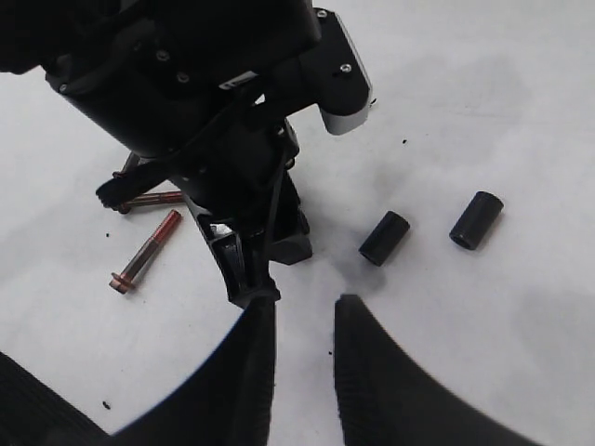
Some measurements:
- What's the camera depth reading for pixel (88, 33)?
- about 15.5 centimetres
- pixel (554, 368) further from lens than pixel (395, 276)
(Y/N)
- N
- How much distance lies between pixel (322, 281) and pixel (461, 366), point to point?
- about 9.9 centimetres
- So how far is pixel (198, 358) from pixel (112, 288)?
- about 9.9 centimetres
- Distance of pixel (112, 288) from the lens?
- about 36.1 centimetres
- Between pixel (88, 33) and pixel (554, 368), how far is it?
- about 27.0 centimetres
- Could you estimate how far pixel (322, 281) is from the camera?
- about 30.9 centimetres
